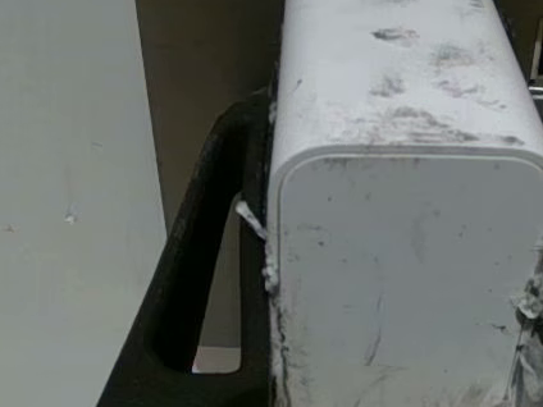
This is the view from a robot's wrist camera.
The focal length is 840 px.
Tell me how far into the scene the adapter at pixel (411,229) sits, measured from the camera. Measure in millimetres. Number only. 89
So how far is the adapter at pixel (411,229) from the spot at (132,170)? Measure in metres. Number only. 0.070
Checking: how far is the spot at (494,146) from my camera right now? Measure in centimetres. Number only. 8.4
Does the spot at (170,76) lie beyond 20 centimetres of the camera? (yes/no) No
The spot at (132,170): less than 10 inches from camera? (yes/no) Yes
